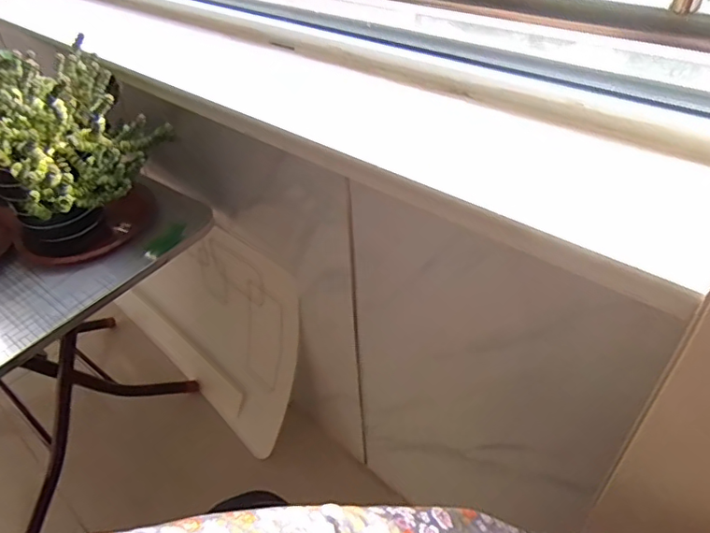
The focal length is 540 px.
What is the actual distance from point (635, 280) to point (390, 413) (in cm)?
54.0

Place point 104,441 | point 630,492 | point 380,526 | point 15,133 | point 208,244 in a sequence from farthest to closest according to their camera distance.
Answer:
point 104,441 > point 208,244 > point 15,133 > point 630,492 > point 380,526

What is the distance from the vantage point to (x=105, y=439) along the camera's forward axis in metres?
1.19

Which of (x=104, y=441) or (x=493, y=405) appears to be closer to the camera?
(x=493, y=405)

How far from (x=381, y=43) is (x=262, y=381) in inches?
26.43

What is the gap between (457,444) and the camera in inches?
30.49

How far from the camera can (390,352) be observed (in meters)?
0.77

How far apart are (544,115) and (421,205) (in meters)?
0.18

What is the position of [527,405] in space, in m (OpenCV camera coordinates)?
(0.196, 0.159, 0.632)

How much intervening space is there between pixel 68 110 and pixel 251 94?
0.98 meters

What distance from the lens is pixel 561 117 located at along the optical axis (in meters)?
0.57

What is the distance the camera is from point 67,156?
26.44 inches

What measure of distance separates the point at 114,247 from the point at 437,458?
586 millimetres

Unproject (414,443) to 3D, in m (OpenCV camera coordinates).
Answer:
(0.093, 0.280, 0.862)

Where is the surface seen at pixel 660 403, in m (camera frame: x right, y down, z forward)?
(0.211, 0.095, 0.392)

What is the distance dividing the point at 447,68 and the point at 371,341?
1.248 feet

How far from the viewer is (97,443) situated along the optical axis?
118.2 cm

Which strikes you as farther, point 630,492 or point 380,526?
point 630,492

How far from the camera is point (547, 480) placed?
2.289ft

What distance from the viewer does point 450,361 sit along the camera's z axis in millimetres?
686

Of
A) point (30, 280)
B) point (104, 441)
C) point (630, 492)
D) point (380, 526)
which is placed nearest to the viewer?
point (380, 526)

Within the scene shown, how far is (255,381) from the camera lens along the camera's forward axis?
108.0 centimetres

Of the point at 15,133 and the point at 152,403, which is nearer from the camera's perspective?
the point at 15,133
